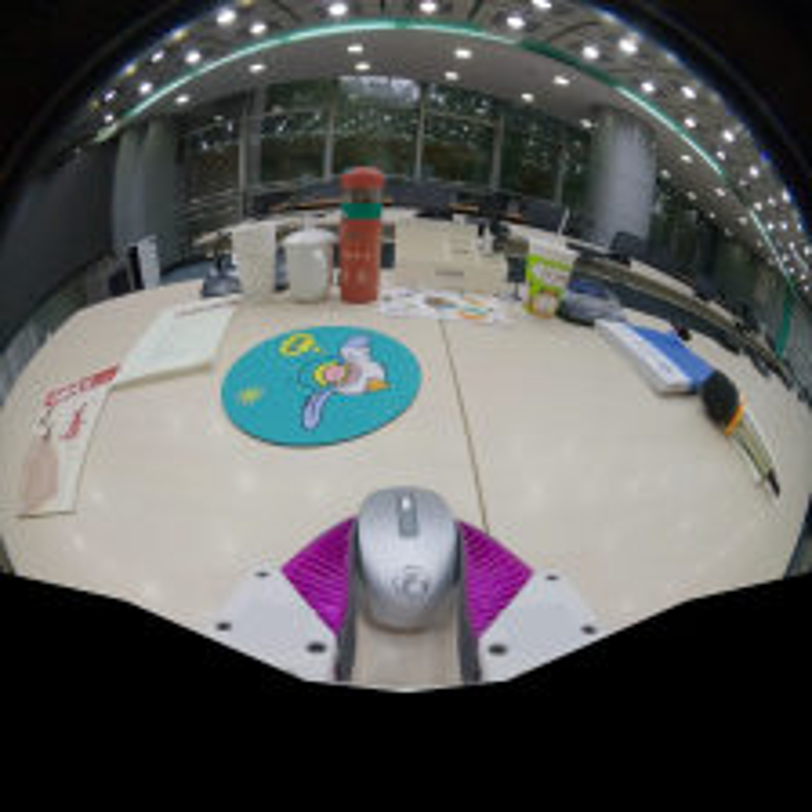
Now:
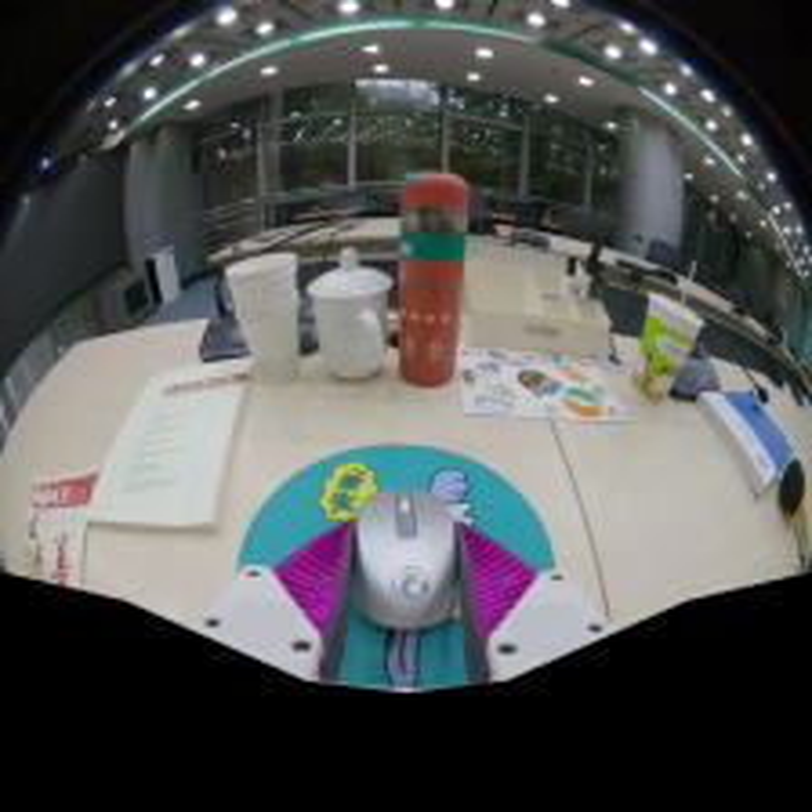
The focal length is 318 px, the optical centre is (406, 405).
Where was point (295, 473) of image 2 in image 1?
[266, 339]
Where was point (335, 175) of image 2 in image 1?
[312, 168]
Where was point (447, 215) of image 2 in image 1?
[369, 191]
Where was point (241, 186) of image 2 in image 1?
[219, 178]
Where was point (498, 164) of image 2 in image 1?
[475, 160]
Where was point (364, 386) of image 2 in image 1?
[316, 304]
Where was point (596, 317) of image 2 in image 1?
[495, 263]
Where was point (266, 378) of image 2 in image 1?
[251, 302]
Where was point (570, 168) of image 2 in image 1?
[546, 164]
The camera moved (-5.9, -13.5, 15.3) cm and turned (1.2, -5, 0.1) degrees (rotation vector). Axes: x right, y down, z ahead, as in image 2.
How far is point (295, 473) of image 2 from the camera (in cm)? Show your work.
Match in image 1: (266, 339)
Lens distortion: too large to triangulate
Depth by eye ≈ 25.0 cm
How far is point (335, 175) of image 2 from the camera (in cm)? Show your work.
Match in image 1: (312, 168)
Lens distortion: too large to triangulate
Depth by eye ≈ 372.8 cm
